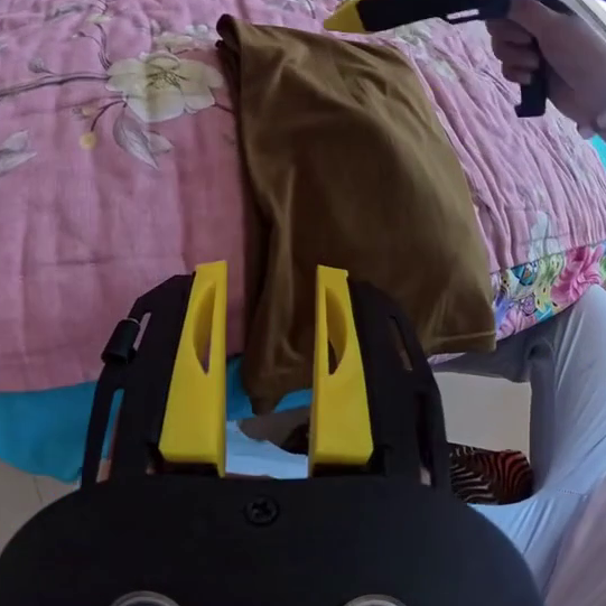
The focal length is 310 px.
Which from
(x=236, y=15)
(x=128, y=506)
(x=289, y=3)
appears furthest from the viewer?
(x=289, y=3)

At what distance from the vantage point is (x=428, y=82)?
0.332 meters

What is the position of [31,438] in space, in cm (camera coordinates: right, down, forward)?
(-18.2, 10.1, 15.7)

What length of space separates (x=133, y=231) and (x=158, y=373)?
0.139 m

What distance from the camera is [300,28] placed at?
0.928 ft

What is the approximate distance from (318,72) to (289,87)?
40 millimetres

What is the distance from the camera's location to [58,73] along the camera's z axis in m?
0.161

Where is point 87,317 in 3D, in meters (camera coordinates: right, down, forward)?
(-0.128, 0.012, 0.163)

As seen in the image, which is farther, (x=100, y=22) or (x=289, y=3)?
(x=289, y=3)

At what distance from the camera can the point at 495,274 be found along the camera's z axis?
1.005 feet

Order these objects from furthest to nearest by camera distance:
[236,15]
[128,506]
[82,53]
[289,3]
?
[289,3] > [236,15] > [82,53] > [128,506]

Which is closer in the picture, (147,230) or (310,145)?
(147,230)

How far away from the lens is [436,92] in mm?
330

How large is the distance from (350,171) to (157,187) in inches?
5.37

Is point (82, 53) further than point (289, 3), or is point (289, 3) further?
point (289, 3)

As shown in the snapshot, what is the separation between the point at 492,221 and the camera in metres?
0.307

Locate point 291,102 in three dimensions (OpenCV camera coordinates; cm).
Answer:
(-0.6, -15.4, 21.2)

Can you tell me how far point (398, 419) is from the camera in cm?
7.3

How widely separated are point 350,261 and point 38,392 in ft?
0.748

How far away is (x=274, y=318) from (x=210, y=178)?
10.7 cm

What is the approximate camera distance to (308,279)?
0.693 ft

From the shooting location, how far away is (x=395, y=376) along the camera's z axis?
0.082 metres

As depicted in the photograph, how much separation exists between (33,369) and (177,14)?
1.139 ft
